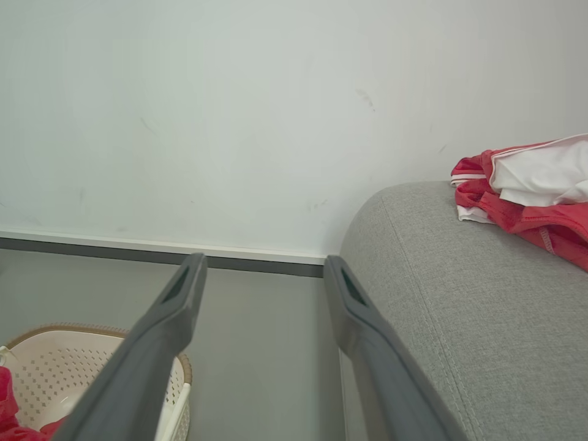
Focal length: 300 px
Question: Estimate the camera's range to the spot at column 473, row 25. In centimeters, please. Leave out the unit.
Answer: 49.2

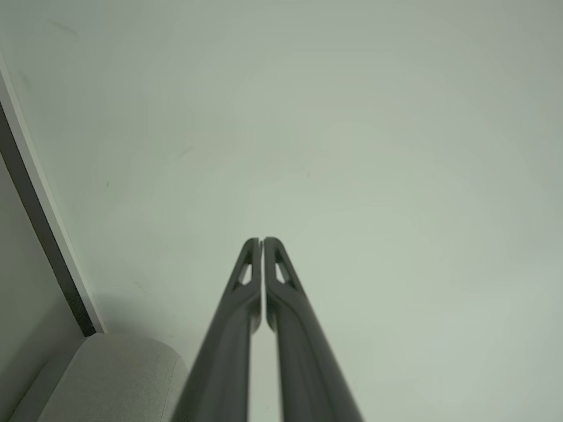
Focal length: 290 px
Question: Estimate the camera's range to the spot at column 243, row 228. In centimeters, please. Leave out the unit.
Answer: 63.9

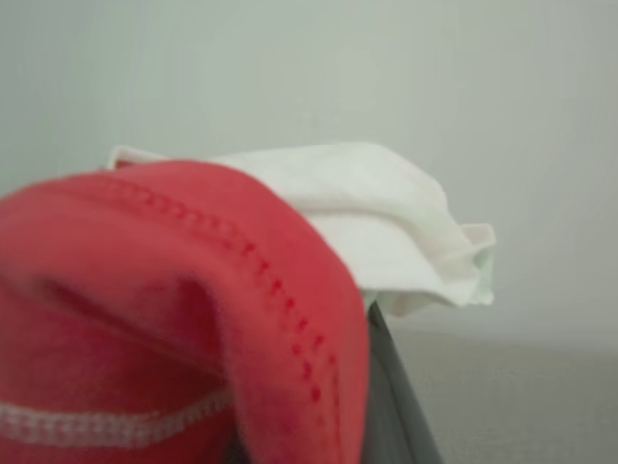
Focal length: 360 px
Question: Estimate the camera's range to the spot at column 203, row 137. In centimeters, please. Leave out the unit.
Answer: 56.1

